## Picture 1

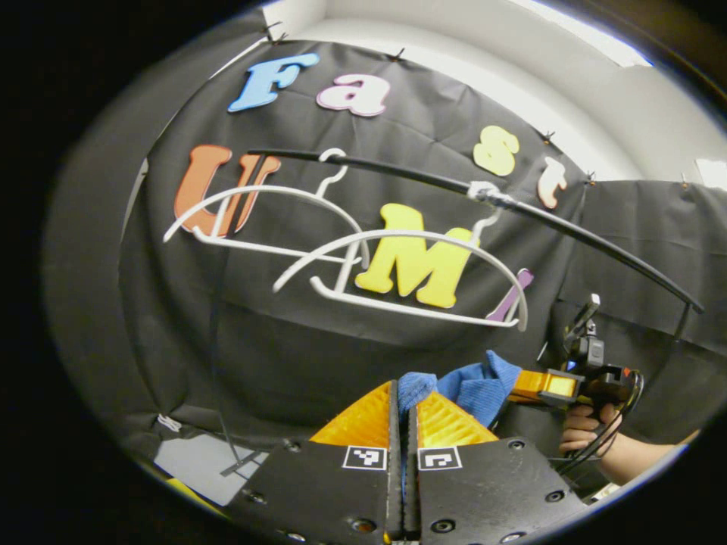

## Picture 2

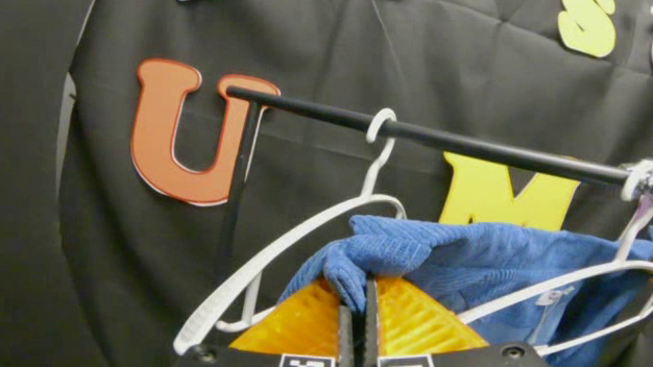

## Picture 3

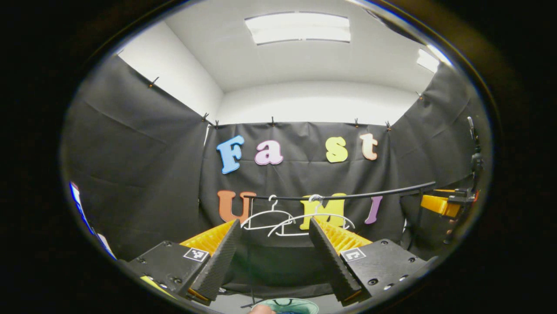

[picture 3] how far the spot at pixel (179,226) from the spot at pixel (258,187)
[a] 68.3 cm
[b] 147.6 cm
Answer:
[a] 68.3 cm
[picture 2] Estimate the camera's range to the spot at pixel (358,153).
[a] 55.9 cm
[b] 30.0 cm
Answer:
[a] 55.9 cm
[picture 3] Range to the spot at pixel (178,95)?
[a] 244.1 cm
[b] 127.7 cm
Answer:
[b] 127.7 cm
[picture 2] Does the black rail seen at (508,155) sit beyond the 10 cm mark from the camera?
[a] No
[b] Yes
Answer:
[b] Yes
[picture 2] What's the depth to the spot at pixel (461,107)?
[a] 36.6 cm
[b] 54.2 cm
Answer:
[b] 54.2 cm
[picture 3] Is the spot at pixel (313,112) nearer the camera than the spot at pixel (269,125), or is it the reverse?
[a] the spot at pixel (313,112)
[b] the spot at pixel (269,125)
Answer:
[b] the spot at pixel (269,125)
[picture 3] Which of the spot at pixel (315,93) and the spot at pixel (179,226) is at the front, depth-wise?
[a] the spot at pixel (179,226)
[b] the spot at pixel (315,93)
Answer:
[a] the spot at pixel (179,226)
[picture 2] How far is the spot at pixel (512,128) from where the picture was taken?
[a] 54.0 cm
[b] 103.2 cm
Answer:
[a] 54.0 cm
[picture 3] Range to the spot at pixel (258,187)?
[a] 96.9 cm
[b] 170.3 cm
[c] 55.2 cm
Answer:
[a] 96.9 cm
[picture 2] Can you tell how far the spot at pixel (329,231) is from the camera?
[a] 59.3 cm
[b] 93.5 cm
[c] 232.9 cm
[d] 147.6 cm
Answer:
[a] 59.3 cm
